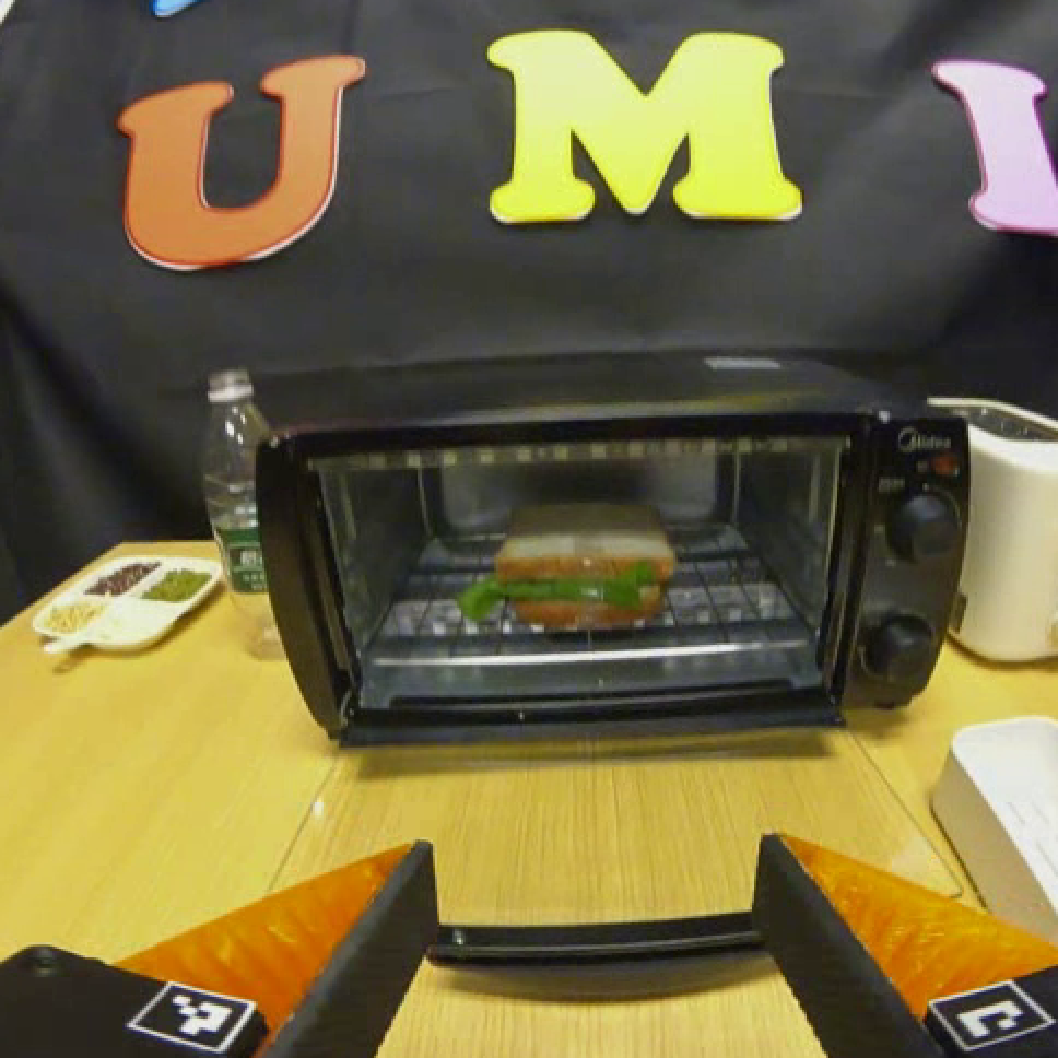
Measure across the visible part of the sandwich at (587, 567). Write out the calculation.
Real size: about 9.8 cm
Endpoints: (495, 567), (674, 567)
Size in pixels = 674 - 495 = 179 px
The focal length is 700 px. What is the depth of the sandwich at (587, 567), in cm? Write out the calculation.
Distance = focal length * real size / size in pixels = 700 * 9.8 / 179 = 38.3 cm
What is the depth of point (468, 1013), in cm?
20.2
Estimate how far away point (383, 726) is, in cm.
34.4
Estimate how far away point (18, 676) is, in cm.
39.3
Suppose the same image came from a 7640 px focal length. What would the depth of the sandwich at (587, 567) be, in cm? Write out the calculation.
Distance = focal length * real size / size in pixels = 7640 * 9.8 / 179 = 418.3 cm
